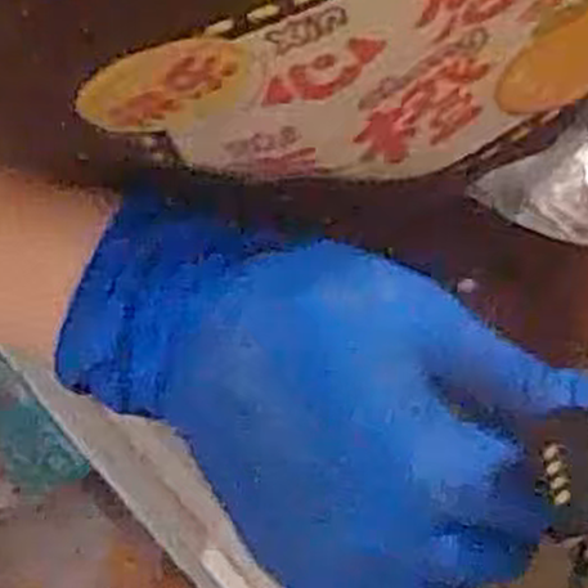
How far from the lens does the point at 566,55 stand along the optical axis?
0.280 m

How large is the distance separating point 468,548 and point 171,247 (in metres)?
0.110

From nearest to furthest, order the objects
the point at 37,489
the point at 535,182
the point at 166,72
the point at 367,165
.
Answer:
the point at 166,72 → the point at 367,165 → the point at 535,182 → the point at 37,489

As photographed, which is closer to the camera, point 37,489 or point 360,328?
point 360,328

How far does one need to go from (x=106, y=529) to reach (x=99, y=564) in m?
0.028

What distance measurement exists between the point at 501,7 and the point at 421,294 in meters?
0.071

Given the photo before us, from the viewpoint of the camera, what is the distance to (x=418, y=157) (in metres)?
0.290

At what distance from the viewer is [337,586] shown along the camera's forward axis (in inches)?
10.98

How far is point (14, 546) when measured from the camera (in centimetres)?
74.0

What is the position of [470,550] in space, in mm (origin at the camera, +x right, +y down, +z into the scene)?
(46, 66, 261)

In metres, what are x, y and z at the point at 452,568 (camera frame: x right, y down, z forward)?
(0.042, 0.072, 0.264)

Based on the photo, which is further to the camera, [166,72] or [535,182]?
[535,182]

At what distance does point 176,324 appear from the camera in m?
0.271

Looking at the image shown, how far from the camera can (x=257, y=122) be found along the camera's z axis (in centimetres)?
24.7

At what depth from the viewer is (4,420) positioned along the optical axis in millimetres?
789

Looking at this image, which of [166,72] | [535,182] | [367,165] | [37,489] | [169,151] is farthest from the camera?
[37,489]

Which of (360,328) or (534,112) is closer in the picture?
(360,328)

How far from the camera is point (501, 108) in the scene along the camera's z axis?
289 millimetres

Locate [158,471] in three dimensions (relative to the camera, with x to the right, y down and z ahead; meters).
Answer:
(-0.072, 0.094, 0.534)

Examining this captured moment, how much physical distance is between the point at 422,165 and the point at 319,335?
0.061 metres

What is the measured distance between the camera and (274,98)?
0.241 meters

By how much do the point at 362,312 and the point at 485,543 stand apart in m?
0.067

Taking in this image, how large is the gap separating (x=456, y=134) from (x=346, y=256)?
4.9cm
